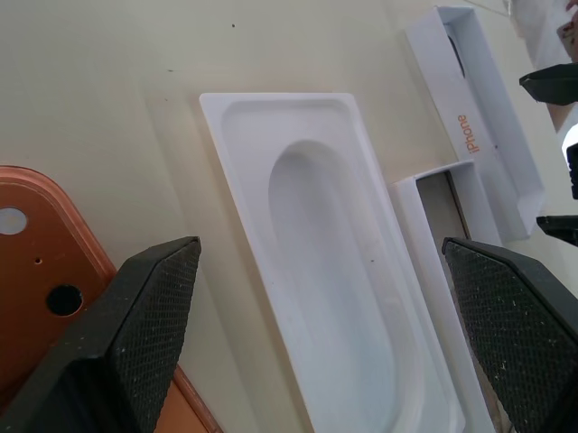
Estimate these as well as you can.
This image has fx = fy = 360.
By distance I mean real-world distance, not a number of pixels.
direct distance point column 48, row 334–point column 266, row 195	7.3 centimetres
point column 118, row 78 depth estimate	10.6 centimetres
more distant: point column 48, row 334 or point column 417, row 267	point column 417, row 267
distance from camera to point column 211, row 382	10.0 centimetres
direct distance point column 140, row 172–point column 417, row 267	13.9 centimetres
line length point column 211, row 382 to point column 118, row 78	9.3 centimetres
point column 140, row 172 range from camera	10.2 centimetres
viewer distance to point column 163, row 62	11.7 centimetres
